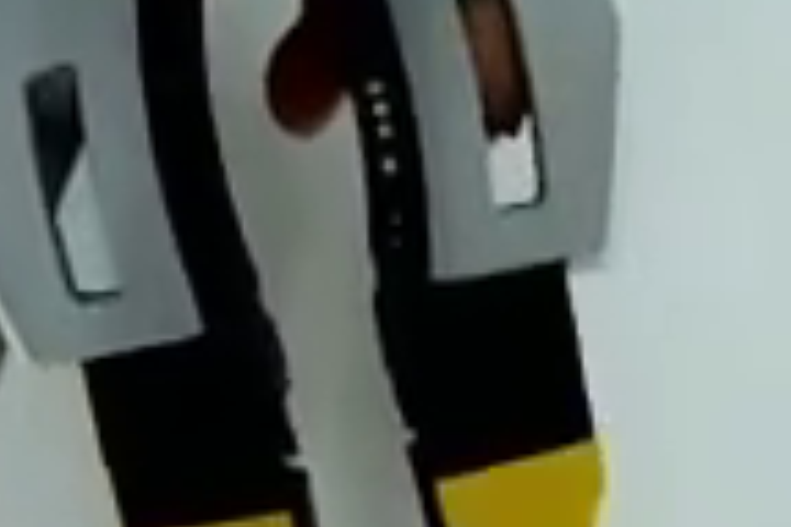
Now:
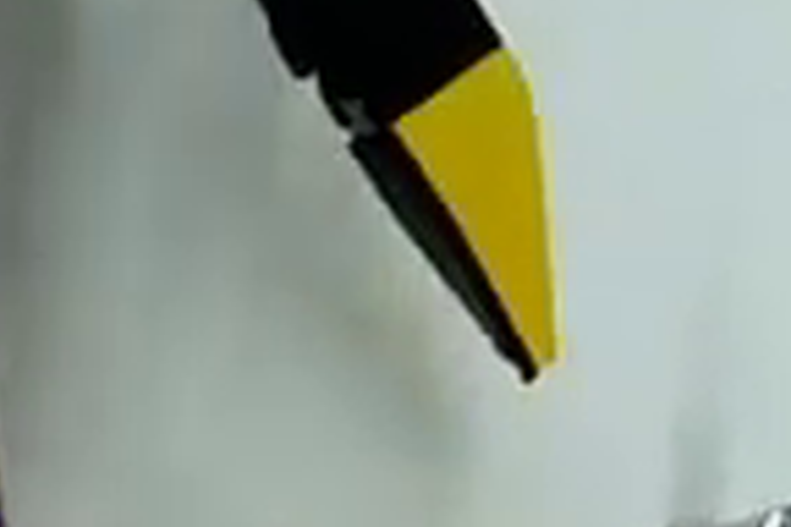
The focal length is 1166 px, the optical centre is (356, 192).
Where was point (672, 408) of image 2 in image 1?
out of view
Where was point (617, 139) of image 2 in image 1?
out of view
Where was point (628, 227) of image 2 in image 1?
out of view
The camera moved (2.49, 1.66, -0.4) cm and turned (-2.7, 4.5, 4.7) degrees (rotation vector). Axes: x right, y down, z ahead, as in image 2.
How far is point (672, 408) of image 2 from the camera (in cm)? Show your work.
In image 1: out of view, so can't triangulate
Depth: about 22.7 cm
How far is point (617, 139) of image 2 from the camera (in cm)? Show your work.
In image 1: out of view, so can't triangulate
Depth: about 25.2 cm
